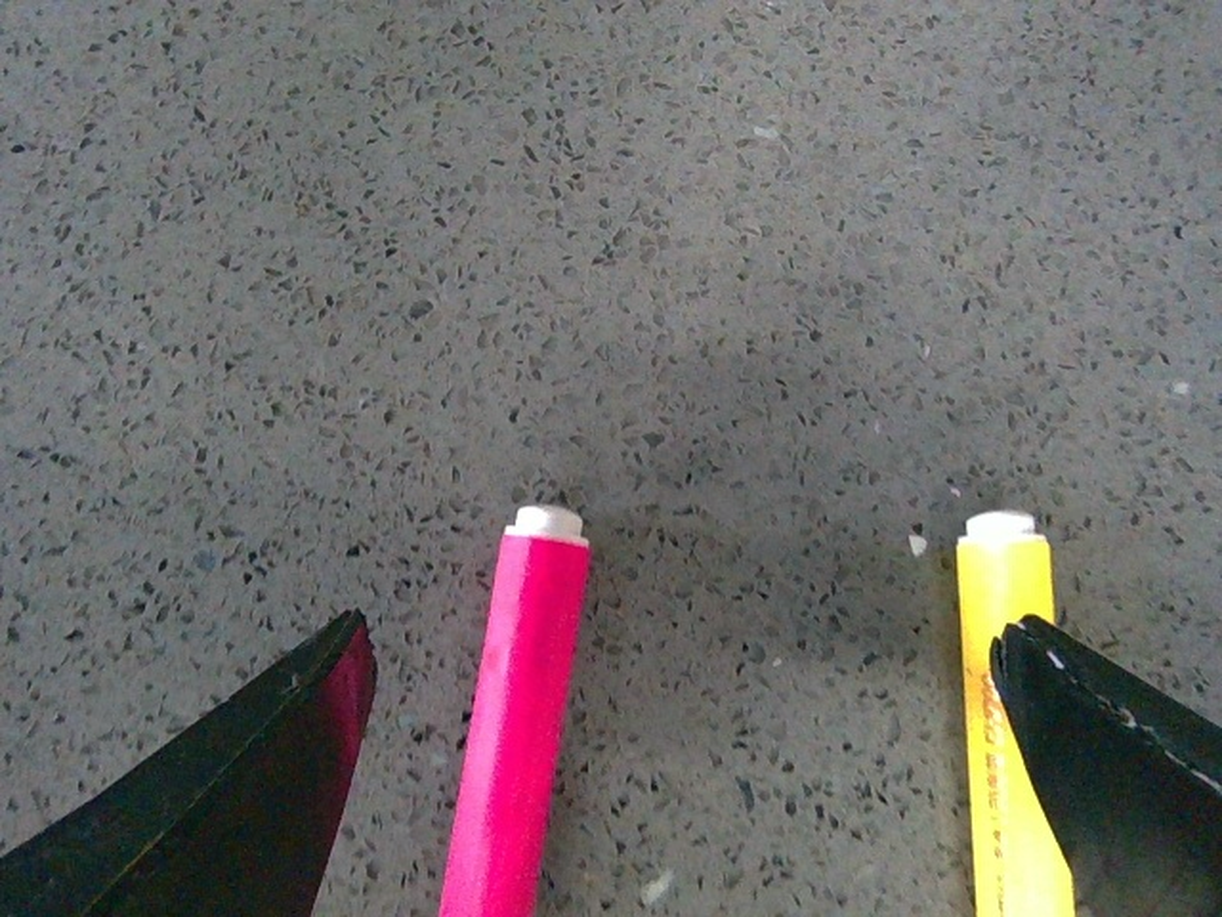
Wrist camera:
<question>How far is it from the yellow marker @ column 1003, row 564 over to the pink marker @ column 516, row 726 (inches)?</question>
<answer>3.5 in.</answer>
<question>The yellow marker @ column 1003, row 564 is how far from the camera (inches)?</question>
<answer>5.2 in.</answer>
